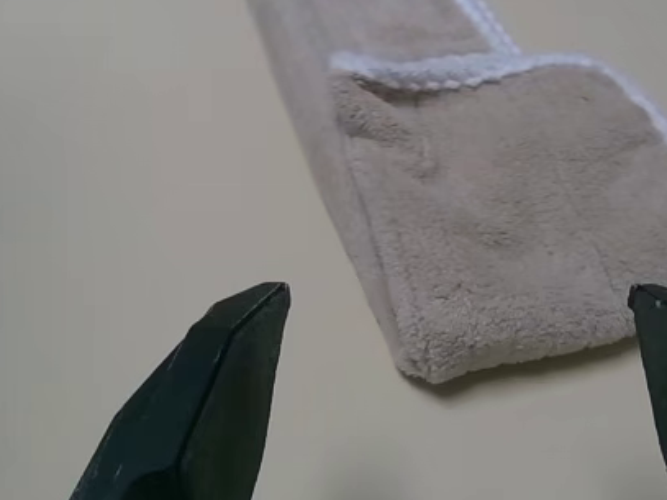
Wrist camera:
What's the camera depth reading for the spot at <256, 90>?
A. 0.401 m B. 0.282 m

B.

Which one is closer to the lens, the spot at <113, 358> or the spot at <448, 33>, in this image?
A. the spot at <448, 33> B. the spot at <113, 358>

B.

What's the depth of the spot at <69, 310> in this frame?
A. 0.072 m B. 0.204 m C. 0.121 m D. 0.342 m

B.

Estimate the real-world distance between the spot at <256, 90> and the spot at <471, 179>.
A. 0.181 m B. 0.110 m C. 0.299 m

B.

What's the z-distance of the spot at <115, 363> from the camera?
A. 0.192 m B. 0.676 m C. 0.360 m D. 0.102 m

A.

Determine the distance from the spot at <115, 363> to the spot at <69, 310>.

0.026 m.

